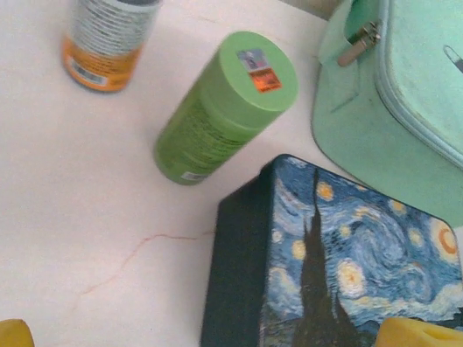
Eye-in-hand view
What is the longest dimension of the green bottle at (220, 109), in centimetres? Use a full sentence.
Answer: The length of the green bottle at (220, 109) is about 11.2 centimetres.
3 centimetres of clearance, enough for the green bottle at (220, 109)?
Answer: No.
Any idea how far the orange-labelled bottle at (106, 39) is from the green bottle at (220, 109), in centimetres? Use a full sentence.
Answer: The orange-labelled bottle at (106, 39) and the green bottle at (220, 109) are 8.8 centimetres apart.
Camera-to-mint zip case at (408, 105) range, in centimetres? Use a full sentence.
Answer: The mint zip case at (408, 105) has a depth from the camera of 26.3 centimetres.
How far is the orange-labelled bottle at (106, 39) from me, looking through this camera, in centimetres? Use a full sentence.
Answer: Relative to the camera, the orange-labelled bottle at (106, 39) sits at a depth of 20.6 centimetres.
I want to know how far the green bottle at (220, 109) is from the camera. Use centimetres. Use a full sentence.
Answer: The z-distance from the camera to the green bottle at (220, 109) is 18.0 centimetres.
